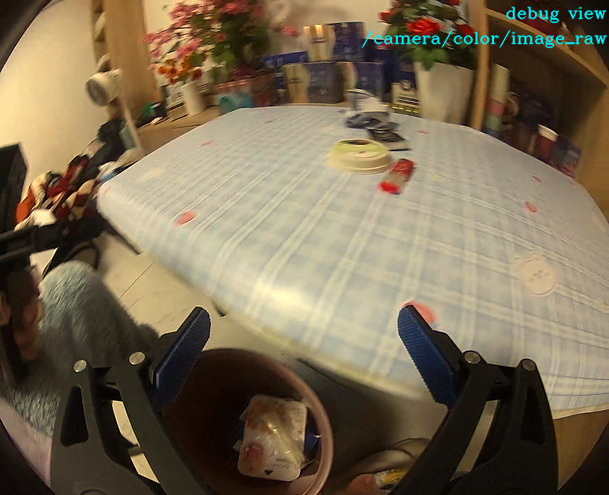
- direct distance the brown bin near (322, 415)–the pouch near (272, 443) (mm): 180
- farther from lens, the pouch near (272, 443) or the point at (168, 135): point at (168, 135)
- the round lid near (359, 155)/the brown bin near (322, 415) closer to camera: brown bin
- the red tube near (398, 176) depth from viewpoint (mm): 258
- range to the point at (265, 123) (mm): 502
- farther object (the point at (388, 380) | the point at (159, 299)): point at (159, 299)
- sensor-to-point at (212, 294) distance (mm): 196
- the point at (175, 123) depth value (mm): 1010
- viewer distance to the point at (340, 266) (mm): 182
